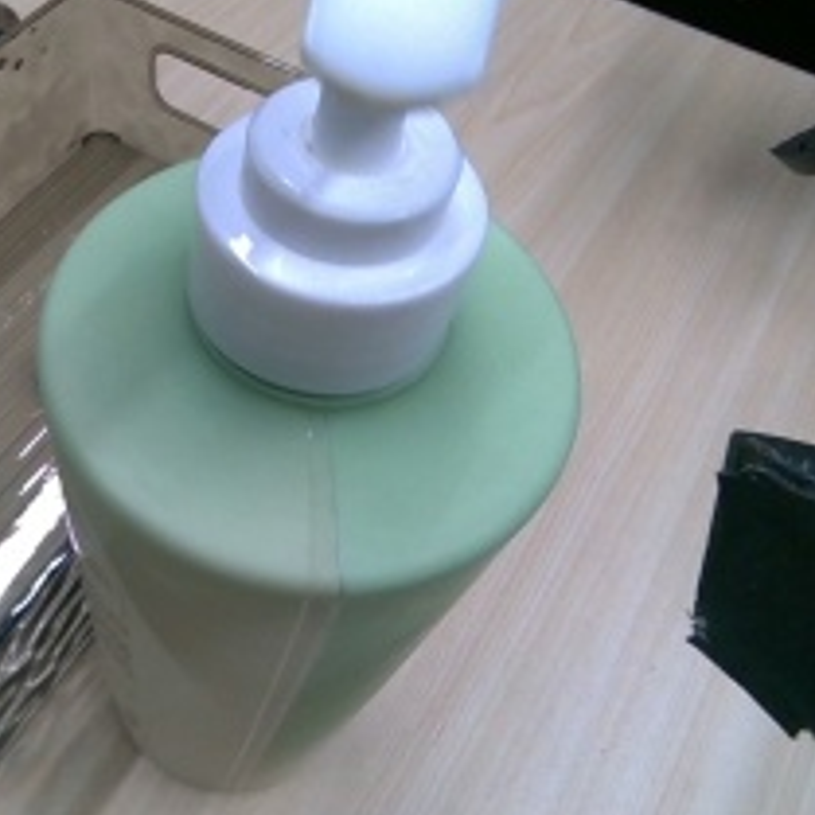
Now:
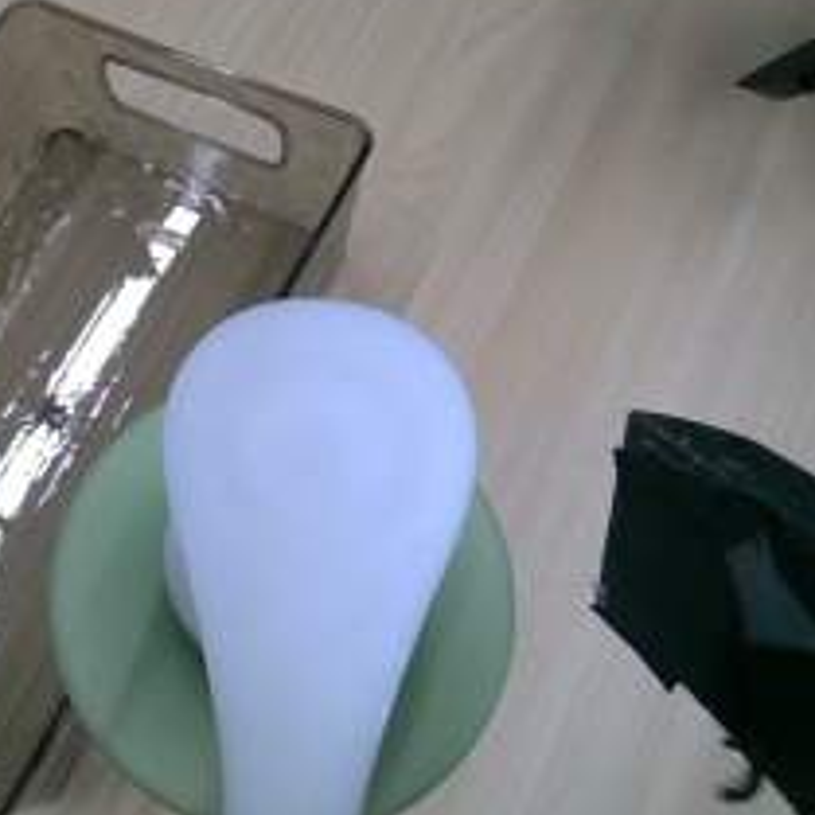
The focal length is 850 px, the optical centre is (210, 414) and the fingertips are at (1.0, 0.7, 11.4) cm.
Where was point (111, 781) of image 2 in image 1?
[45, 772]
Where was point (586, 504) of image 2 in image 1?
[603, 544]
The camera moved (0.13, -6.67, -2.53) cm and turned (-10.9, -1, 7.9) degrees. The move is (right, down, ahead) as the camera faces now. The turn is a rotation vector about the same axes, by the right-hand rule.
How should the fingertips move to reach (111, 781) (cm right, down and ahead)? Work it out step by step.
Same point in image 1: (45, 772)
Lens distortion: small
Without the rotation = (45, 772) rotated by (10.9, 1, -7.9) degrees = (107, 610)
Parallax in y = 610 − 781 = -171 px
Pixels from centre = 610 − 414 = 196 px
Depth = (focal length × move down − pixels from centre × move ahead) / parallax = (850 × (-6.67) − 196 × (-2.53)) / (-171) = (-5669.5 − (-495.88)) / (-171) = -5173.62 / (-171) = 30.3 cm
Right of the camera ≈ -3.6 cm
Down from the camera ≈ 13.2 cm
Offset = (right, down, depth) − fingertips = (-3.6, 13.2, 30.3) − (1.0, 0.7, 11.4) = (-4.6, 12.5, 18.9) cm
Would closing now pinch that exact spot? no
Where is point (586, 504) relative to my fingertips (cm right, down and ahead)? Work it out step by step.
Same point in image 1: (603, 544)
Lens distortion: small
Without the rotation = (603, 544) rotated by (10.9, 1, -7.9) degrees = (622, 326)
Parallax in y = 326 − 504 = -178 px
Pixels from centre = 326 − 414 = -88 px
Depth = (focal length × move down − pixels from centre × move ahead) / parallax = (850 × (-6.67) − (-88) × (-2.53)) / (-178) = (-5669.5 − 222.64) / (-178) = -5892.14 / (-178) = 33.1 cm
Right of the camera = (x − centre x) × depth / focal length = (586 − 210) × 33.1 / 850 = 14.6 cm
Down from the camera = (y − centre y) × depth / focal length = (504 − 414) × 33.1 / 850 = 3.5 cm
Offset = (right, down, depth) − fingertips = (14.6, 3.5, 33.1) − (1.0, 0.7, 11.4) = (13.6, 2.8, 21.7) cm
Would closing now pinch that exact spot? no
